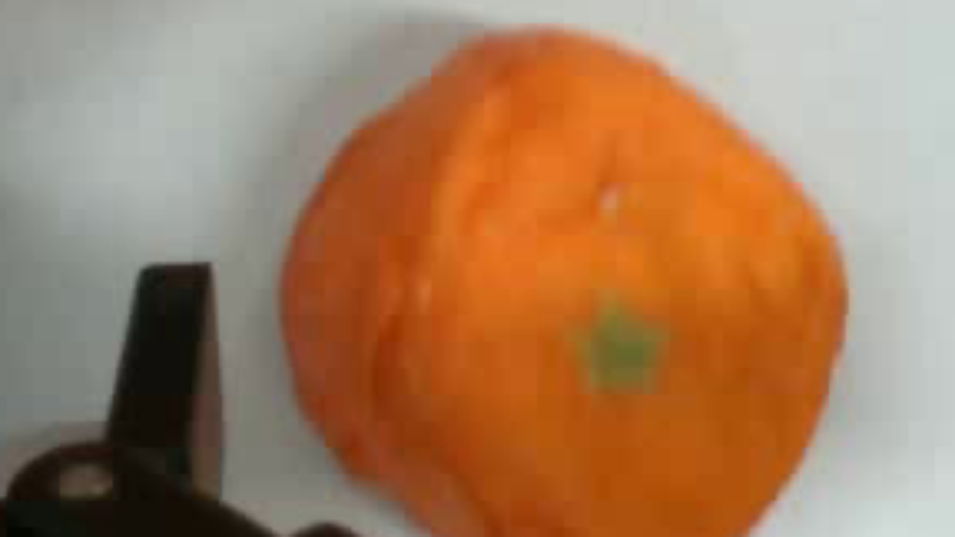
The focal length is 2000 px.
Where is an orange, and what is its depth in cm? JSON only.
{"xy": [565, 299], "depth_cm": 21.6}
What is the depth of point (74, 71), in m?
0.253
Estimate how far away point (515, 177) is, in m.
0.217
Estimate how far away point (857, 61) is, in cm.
26.2
